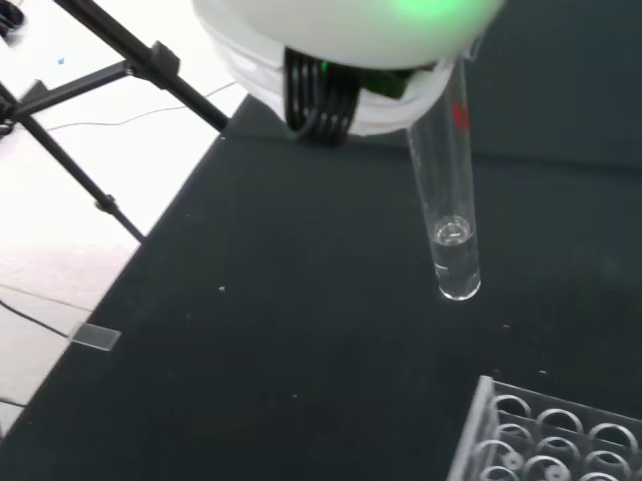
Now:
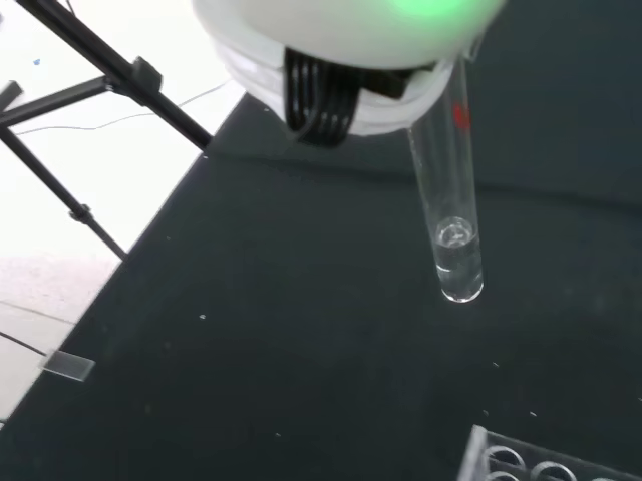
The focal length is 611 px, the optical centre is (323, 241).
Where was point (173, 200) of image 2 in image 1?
[192, 180]
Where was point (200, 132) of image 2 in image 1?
[218, 115]
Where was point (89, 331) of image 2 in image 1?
[114, 304]
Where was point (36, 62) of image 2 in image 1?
[60, 61]
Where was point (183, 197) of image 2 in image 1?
[201, 177]
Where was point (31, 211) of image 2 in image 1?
[59, 206]
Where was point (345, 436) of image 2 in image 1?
[360, 397]
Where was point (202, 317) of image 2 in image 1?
[220, 289]
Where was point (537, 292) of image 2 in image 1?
[548, 256]
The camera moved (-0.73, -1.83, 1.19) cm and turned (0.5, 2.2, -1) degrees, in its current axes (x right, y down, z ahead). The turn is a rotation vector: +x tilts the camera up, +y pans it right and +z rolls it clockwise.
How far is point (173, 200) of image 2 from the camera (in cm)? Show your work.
In image 1: (192, 180)
Lens distortion: small
Without the rotation = (192, 180) rotated by (-0.5, -2.2, 1) degrees = (168, 182)
Parallax in y = 182 - 200 = -18 px
Pixels from centre = 182 - 241 = -59 px
Depth = (focal length * move down - pixels from centre * move ahead) / parallax = (611 * (-1.83) - (-59) * 1.19) / (-18) = (-1118.13 - (-70.21)) / (-18) = -1047.92 / (-18) = 58.2 cm
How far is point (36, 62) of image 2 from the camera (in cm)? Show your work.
In image 1: (60, 61)
Lens distortion: small
Without the rotation = (60, 61) rotated by (-0.5, -2.2, 1) degrees = (36, 59)
Parallax in y = 59 - 62 = -3 px, too small to triangulate
Depth by eye ≈ 262.8 cm
